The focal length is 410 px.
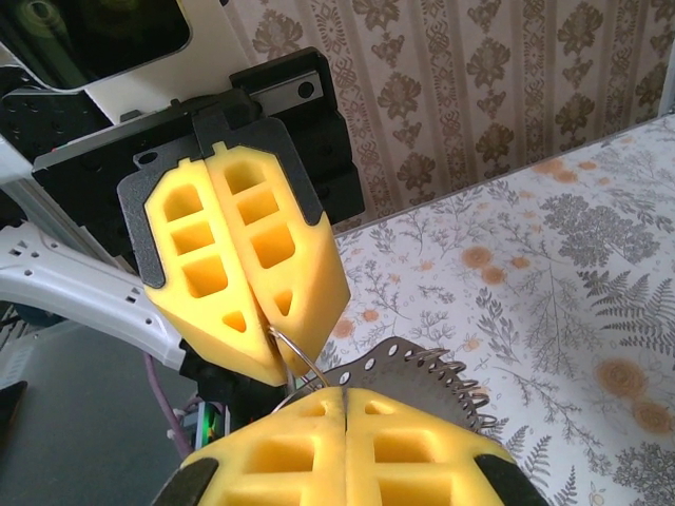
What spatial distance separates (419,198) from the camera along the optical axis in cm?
74.8

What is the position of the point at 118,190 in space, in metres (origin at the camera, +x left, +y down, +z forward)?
(0.063, -0.018, 0.117)

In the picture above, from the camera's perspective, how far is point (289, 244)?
0.365ft

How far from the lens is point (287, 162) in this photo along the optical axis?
4.56 inches

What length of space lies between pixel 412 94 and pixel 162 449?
59.1 centimetres

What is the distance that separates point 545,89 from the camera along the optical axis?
65.7 centimetres

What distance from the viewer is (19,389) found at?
0.63 metres

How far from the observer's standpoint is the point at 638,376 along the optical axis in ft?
1.26

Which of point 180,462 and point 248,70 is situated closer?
point 248,70

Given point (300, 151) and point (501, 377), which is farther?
point (501, 377)

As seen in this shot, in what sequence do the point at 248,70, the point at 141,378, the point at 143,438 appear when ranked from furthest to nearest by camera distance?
1. the point at 141,378
2. the point at 143,438
3. the point at 248,70

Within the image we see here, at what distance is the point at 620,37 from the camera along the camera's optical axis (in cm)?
62.5

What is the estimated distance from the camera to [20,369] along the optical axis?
0.68 m

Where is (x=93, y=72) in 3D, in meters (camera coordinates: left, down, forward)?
(0.068, -0.049, 0.111)

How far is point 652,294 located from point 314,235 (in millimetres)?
480

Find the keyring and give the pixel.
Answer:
[301,353]

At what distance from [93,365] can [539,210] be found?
2.320ft

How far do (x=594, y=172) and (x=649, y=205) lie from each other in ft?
0.31
